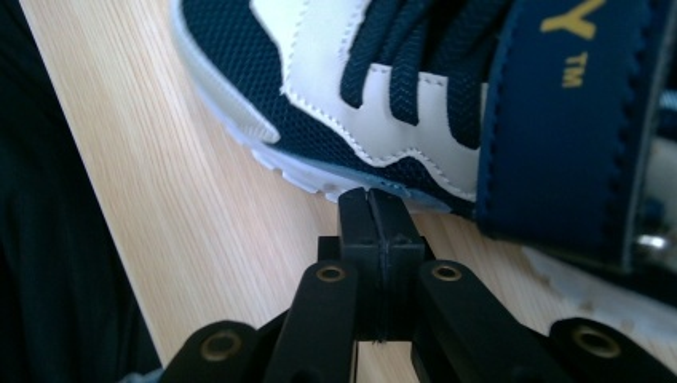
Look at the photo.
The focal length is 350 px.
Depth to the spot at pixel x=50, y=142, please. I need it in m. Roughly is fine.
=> 0.19 m
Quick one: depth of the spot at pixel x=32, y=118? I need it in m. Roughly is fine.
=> 0.19 m
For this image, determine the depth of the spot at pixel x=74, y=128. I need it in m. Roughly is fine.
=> 0.15 m
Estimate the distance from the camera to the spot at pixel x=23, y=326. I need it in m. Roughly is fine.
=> 0.18 m
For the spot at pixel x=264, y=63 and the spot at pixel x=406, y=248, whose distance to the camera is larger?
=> the spot at pixel x=264, y=63
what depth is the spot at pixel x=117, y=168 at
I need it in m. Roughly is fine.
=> 0.15 m
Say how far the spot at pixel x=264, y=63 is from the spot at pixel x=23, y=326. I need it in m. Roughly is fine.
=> 0.20 m
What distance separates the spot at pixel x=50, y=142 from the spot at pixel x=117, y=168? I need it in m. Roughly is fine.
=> 0.08 m
